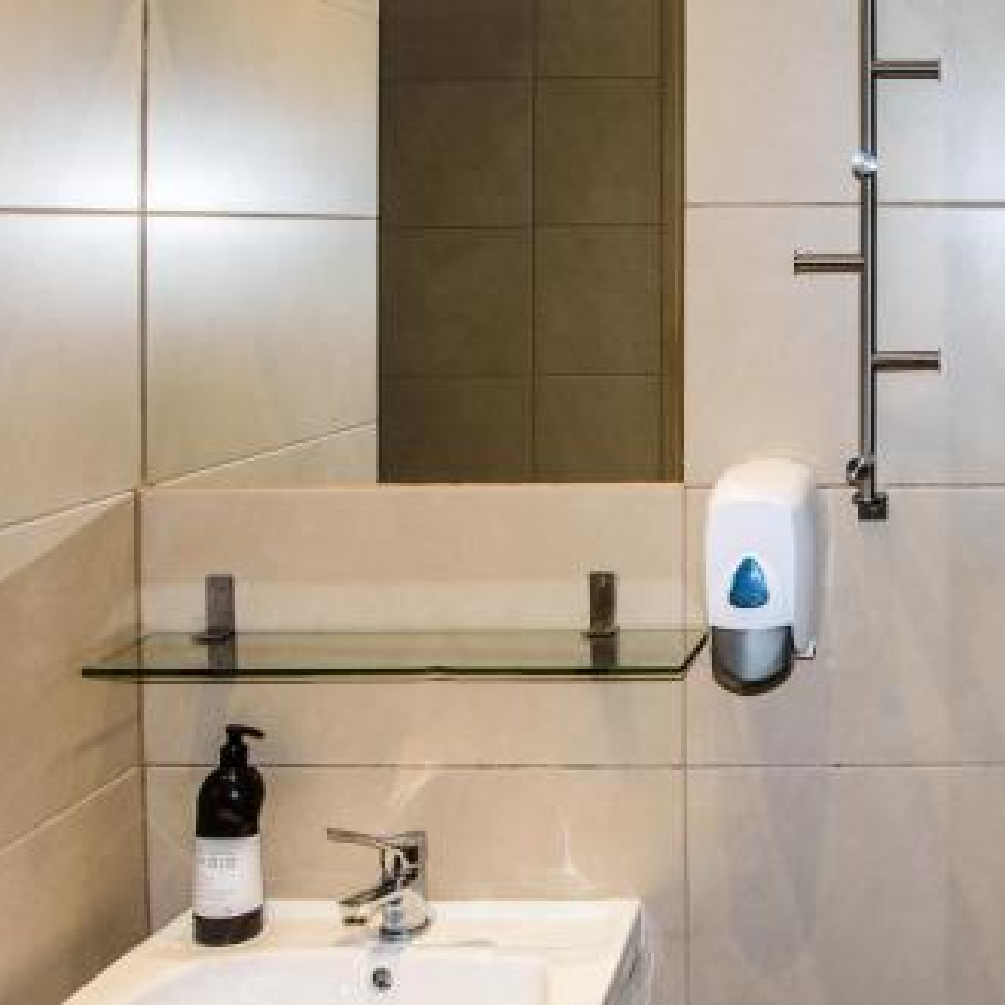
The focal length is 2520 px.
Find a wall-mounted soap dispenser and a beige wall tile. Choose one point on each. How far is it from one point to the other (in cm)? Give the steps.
Wall-mounted soap dispenser: pixel (762, 572), depth ≈ 240.1 cm
Beige wall tile: pixel (465, 847), depth ≈ 270.9 cm
Offset across the image ≈ 42.6 cm
Depth offset = 270.9 - 240.1 = 30.8 cm
Distance = sqrt(offset across the image^2 + depth offset^2) = sqrt(42.6^2 + 30.8^2) = 52.6 cm
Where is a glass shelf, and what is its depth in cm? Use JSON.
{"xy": [401, 655], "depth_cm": 261.6}
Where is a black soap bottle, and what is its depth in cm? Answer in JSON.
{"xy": [230, 847], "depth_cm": 260.1}
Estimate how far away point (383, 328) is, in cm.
271.7
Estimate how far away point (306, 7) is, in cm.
273.3
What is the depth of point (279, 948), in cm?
259.2
